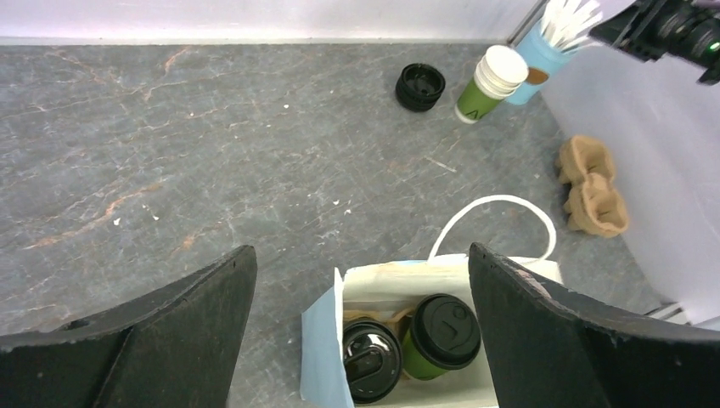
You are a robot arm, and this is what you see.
Please report the distance between the lens and the spot at pixel (681, 172).

27.8 inches

Which has the larger distance to the camera, the spot at pixel (336, 389) or the spot at pixel (399, 183)?

the spot at pixel (399, 183)

Give me the range from the camera to the spot at pixel (458, 207).

27.0 inches

